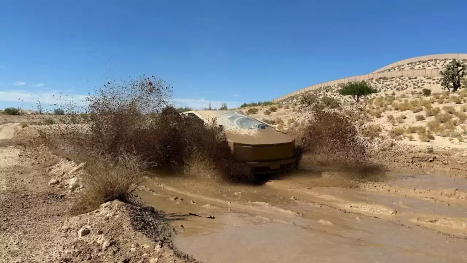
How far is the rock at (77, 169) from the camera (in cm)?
787.5
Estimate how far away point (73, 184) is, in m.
6.81
